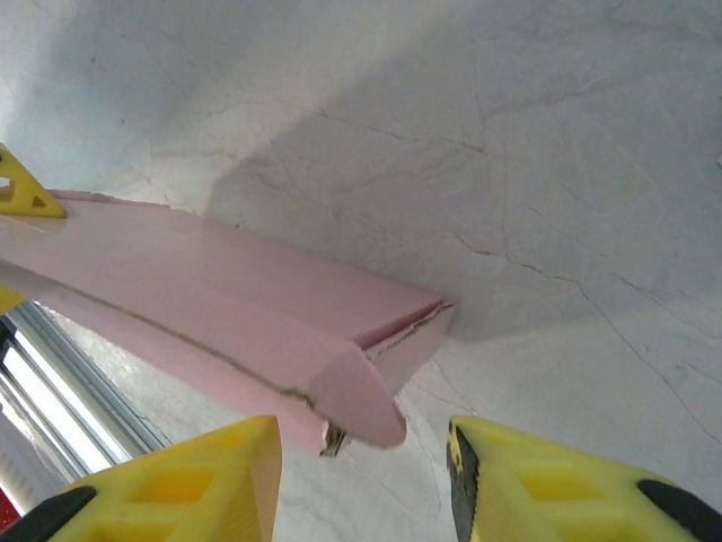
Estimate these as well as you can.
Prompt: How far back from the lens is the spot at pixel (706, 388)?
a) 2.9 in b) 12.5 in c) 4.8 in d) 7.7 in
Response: d

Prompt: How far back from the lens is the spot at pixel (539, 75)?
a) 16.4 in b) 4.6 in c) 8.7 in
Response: c

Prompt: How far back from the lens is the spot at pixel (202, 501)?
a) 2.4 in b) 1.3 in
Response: a

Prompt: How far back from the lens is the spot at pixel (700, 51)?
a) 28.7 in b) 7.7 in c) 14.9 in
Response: b

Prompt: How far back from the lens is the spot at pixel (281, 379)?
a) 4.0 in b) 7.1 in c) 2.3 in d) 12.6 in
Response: a

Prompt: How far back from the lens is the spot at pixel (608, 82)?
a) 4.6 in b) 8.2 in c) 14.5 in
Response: b

